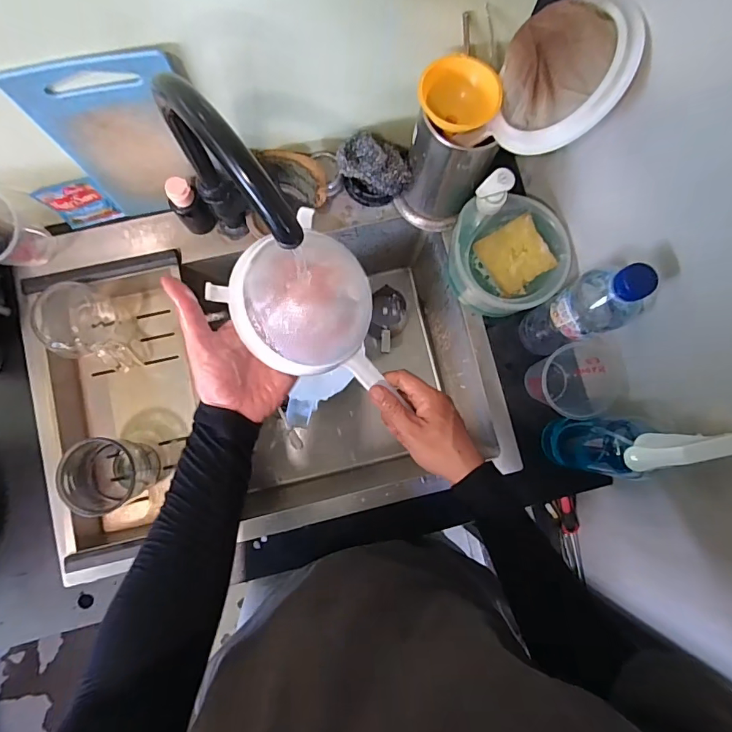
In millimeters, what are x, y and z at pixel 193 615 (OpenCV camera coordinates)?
(-142, 204, 370)

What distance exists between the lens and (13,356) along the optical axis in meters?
0.593

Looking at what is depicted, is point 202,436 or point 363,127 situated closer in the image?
point 202,436

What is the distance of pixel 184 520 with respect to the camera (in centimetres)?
38.5

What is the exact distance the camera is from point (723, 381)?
40.4 cm

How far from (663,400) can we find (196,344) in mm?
465

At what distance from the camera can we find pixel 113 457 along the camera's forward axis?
631mm

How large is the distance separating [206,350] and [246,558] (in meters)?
0.315

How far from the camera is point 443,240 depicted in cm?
63.0

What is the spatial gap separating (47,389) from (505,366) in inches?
23.93

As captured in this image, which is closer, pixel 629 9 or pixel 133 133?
pixel 629 9

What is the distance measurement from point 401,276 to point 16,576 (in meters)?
0.707

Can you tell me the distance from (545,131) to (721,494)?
1.257 ft

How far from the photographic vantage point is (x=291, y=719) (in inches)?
9.79

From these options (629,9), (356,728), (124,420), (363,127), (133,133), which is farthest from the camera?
(124,420)

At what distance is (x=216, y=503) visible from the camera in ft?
1.309

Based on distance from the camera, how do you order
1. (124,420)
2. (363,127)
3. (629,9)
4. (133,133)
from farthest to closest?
(124,420) > (363,127) > (133,133) > (629,9)

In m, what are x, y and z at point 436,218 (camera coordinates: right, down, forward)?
(0.095, -0.201, 0.619)

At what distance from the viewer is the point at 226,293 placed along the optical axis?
422 millimetres

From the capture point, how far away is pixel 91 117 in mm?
452

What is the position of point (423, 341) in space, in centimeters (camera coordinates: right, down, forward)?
(10.2, -4.5, 81.2)

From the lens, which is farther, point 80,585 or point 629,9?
point 80,585

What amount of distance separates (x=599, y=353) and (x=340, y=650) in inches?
17.45
